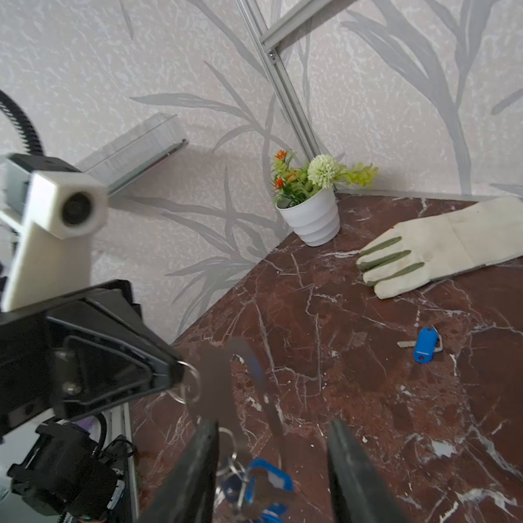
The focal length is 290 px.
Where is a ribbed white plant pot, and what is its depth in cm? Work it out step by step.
Position in the image: (312, 219)
Endpoints: (292, 229), (337, 210)
Apparent size = sqrt((337 - 292)^2 + (229 - 210)^2) = 49 px
True size: about 10.5 cm
Depth = focal length * true size / apparent size = 290 * 10.5 / 49 = 62.1 cm
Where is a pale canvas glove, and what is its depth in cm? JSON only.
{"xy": [432, 247], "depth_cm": 47.0}
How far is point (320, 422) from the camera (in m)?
0.38
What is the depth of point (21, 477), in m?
0.36
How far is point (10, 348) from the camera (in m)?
0.15
